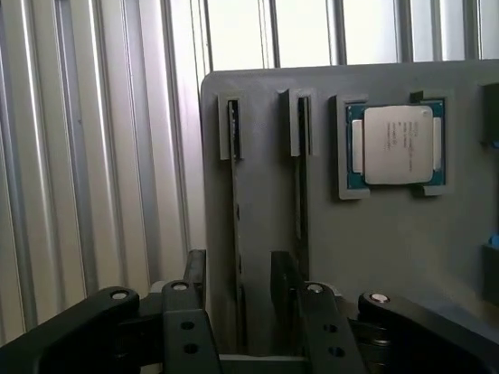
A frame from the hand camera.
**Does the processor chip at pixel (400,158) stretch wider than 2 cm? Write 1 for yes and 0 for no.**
1

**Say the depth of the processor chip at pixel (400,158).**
about 191 mm

